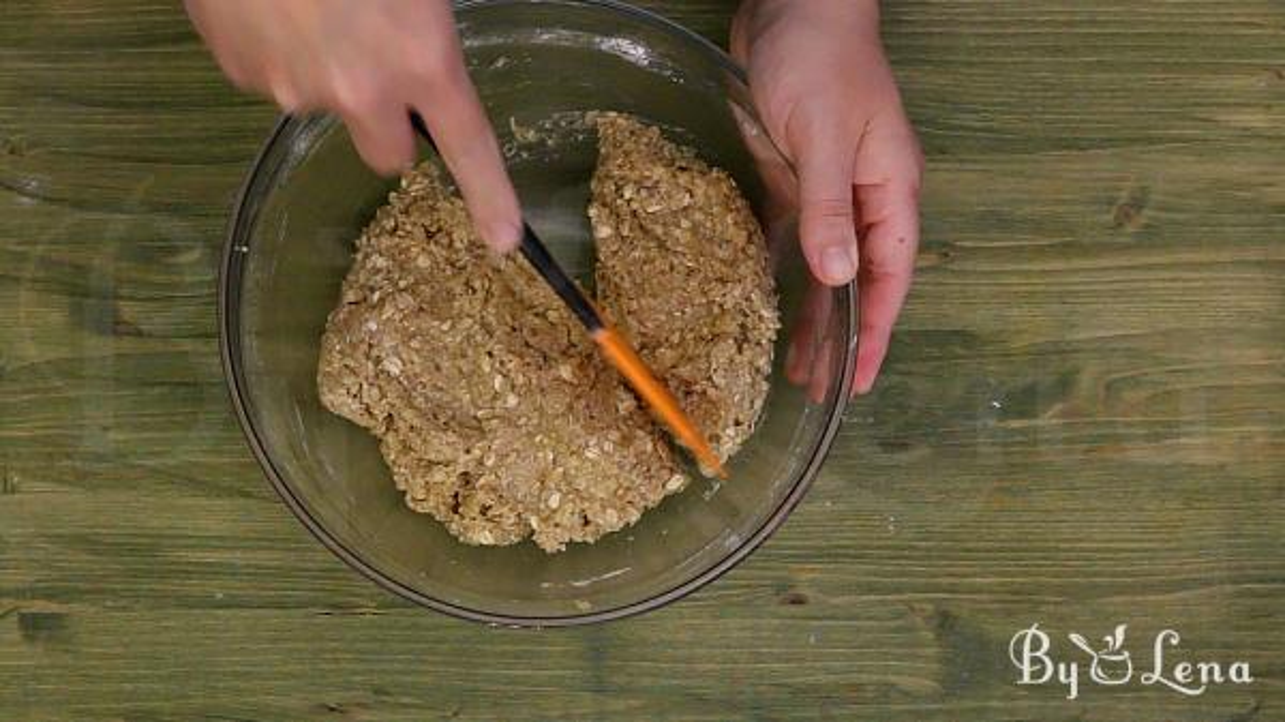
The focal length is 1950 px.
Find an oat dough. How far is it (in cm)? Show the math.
Pixel: (532, 363)
Edge pixels: (356, 423), (763, 264)
Size in pixels = sqrt((763 - 356)^2 + (423 - 264)^2) = 437 px
Physical size ≈ 17.5 cm
Depth = focal length * physical size / size in pixels = 1950 * 17.5 / 437 = 78.1 cm
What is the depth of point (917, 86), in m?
0.850
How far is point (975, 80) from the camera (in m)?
0.851
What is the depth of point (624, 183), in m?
0.793
